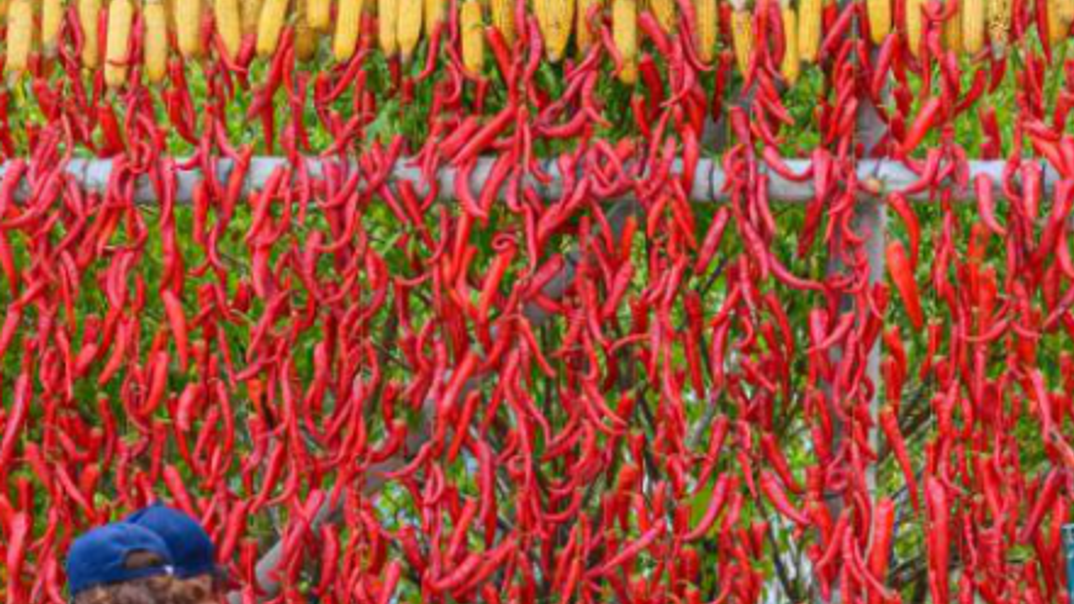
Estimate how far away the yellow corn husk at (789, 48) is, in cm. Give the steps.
Edges: (788, 1), (788, 85)
Real size ≈ 15.3 cm
Size in the image = 85 - 1 = 84 px
Focal length ≈ 5560 px
Distance = focal length * real size / size in the image = 5560 * 15.3 / 84 = 1012.7 cm
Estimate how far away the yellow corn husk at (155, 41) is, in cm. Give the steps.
Edges: (155, 0), (156, 81)
Real size ≈ 15.3 cm
Size in the image = sqrt((156 - 155)^2 + (81 - 0)^2) = 81 px
Distance = focal length * real size / size in the image = 5560 * 15.3 / 81 = 1050.2 cm
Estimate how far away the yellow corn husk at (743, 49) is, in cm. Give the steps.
Edges: (742, 8), (744, 79)
Real size ≈ 12.9 cm
Size in the image = sqrt((744 - 742)^2 + (79 - 8)^2) = 71 px
Distance = focal length * real size / size in the image = 5560 * 12.9 / 71 = 1010.2 cm
